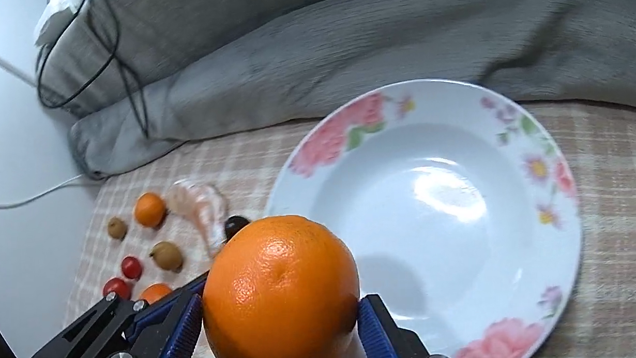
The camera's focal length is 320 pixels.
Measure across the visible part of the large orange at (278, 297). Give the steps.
True size ≈ 6.0 cm
Edges: (204, 324), (356, 270)
Size in pixels = √((356 - 204)² + (324 - 270)²) = 161 px
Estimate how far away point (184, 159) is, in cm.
35.2
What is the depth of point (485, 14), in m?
0.131
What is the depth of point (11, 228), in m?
0.382
